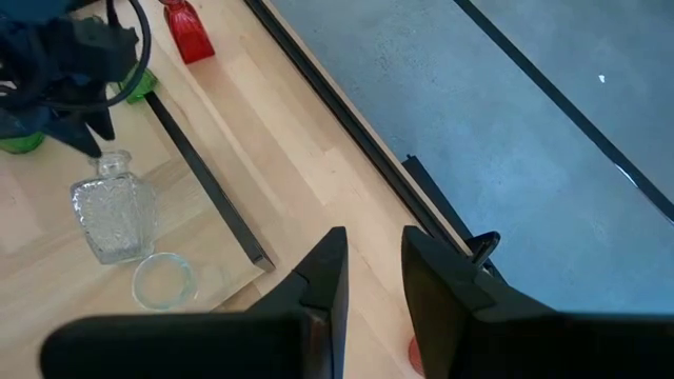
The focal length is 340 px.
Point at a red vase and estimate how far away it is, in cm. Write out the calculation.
Pixel: (187, 32)
Endpoints: (171, 34), (200, 21)
Span in pixels = √((200 − 171)² + (34 − 21)²) = 32 px
Real span ≈ 4.7 cm
Distance from the camera = focal length × real span ÷ span in pixels = 340 × 4.7 ÷ 32 = 49.9 cm
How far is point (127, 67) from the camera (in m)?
0.326
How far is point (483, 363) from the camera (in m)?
0.055
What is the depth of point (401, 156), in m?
1.477
